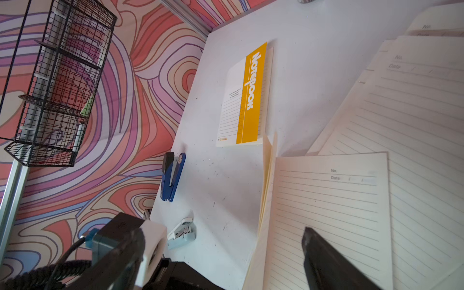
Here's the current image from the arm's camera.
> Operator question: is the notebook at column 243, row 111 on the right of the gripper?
yes
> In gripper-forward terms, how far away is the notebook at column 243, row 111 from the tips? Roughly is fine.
291 mm from the fingertips.
